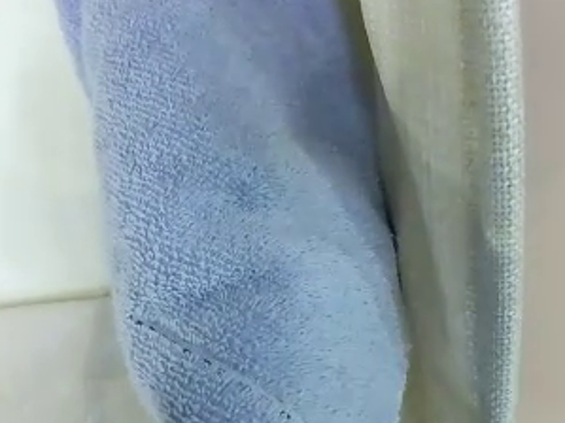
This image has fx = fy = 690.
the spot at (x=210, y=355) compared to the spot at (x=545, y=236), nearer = spot at (x=210, y=355)
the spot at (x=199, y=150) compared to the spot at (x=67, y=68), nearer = spot at (x=199, y=150)
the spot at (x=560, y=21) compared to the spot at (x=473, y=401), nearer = spot at (x=473, y=401)
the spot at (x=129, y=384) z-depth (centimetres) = 24.9
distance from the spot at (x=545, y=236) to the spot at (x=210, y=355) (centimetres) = 20.4
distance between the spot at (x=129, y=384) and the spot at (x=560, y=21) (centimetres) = 21.7
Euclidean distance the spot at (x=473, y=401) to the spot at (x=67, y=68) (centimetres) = 18.4
